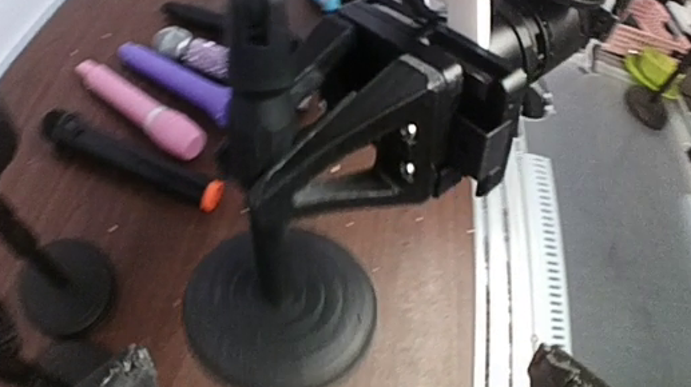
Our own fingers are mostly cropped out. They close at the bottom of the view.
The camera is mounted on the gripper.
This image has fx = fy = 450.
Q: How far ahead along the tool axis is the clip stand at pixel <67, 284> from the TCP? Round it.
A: 0.23 m
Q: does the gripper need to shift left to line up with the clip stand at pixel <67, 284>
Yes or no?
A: yes
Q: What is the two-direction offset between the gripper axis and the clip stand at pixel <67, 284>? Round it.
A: left: 0.28 m and down: 0.20 m
